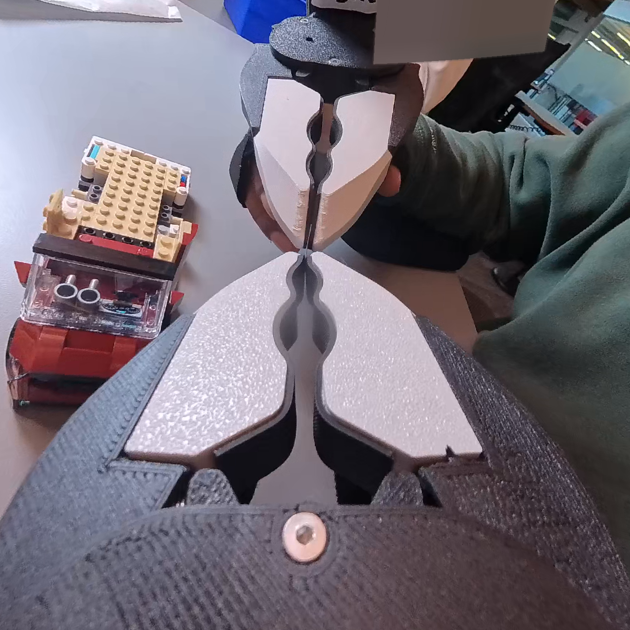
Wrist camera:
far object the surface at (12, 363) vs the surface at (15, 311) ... The surface at (15, 311).
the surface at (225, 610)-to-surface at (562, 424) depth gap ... 19 centimeters.
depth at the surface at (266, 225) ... 20 centimeters.
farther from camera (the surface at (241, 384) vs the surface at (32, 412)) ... The surface at (32, 412).
